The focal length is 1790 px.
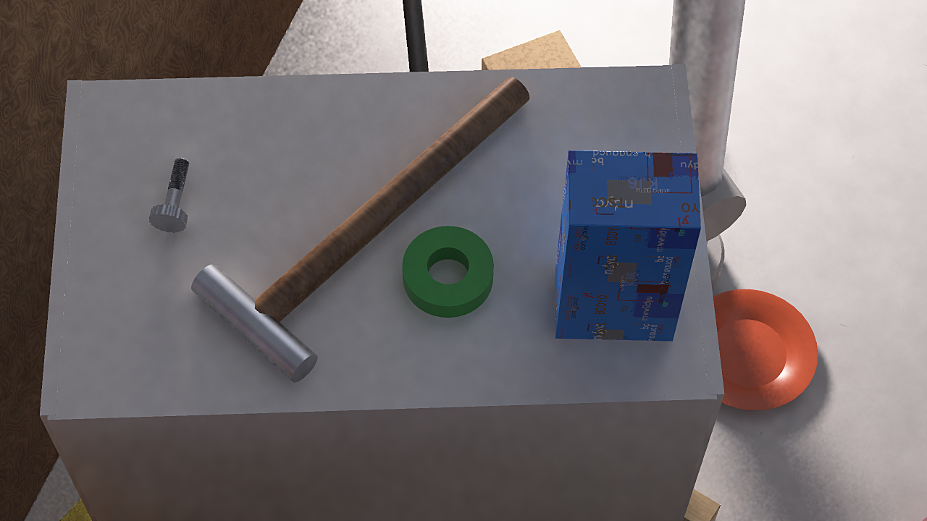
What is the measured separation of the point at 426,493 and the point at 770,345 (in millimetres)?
648

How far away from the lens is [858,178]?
2.11 m

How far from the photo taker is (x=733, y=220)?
1913 millimetres

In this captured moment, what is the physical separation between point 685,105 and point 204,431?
46.7 centimetres

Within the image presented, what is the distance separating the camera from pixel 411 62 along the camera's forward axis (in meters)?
2.04

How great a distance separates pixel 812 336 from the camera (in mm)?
1991

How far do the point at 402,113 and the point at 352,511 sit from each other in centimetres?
34.0

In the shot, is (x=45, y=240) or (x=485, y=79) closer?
(x=485, y=79)

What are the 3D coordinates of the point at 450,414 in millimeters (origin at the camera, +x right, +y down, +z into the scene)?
(-9, 116, 1337)

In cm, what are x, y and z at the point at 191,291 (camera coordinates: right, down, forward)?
(-20.9, 2.4, 136.9)

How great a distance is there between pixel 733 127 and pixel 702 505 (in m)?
0.50

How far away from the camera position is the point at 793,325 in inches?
78.76

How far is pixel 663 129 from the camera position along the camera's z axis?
4.734ft

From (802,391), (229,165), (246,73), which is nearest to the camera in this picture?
(229,165)

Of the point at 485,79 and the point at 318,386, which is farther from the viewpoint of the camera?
the point at 485,79

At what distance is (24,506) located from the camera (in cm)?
217.3

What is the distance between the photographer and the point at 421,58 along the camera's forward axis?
2041mm
